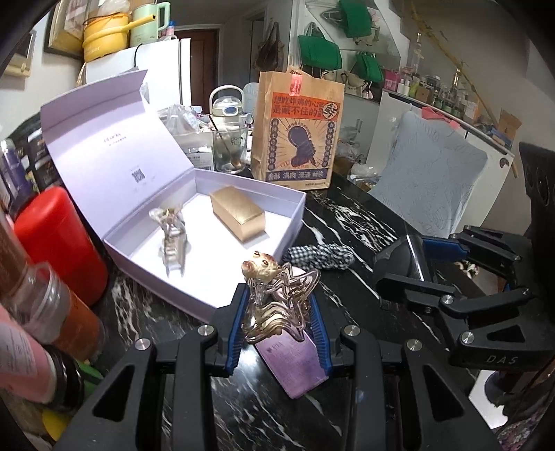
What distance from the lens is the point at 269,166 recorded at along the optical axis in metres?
0.378

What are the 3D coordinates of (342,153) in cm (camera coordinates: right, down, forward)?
(62.8, -77.5, 187.2)

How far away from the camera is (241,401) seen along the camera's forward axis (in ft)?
0.524

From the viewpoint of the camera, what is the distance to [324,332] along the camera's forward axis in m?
0.080

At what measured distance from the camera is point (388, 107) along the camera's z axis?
1.331 metres

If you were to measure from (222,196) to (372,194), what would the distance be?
79.1 cm

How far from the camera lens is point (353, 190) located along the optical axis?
46.5cm

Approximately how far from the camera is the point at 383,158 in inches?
61.26

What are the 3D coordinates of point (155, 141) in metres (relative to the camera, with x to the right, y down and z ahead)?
(-0.219, -0.169, 0.313)

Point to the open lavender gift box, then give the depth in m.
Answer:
(166, 281), 0.192 m

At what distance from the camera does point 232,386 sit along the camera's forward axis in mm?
171

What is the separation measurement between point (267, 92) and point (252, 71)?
2.978 meters

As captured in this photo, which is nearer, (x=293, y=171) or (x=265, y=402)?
(x=265, y=402)

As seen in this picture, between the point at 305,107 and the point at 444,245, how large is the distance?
31.3cm

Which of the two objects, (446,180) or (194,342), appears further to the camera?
(446,180)

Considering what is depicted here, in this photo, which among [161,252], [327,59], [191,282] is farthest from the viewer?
[327,59]

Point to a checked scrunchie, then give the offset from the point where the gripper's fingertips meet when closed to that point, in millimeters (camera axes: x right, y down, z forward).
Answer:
[322, 256], offset (61, -6, 146)

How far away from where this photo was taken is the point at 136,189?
0.906 ft

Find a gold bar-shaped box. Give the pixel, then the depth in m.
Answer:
[238, 216], 0.300 m

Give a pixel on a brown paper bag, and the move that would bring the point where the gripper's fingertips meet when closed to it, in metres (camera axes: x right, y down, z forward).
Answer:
(298, 132), offset (0.039, -0.221, 0.223)

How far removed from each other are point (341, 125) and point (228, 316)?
248.2 cm

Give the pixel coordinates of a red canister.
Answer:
(58, 243)

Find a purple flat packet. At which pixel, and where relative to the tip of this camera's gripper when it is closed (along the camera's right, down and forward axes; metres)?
(295, 361), offset (0.018, 0.084, 0.044)
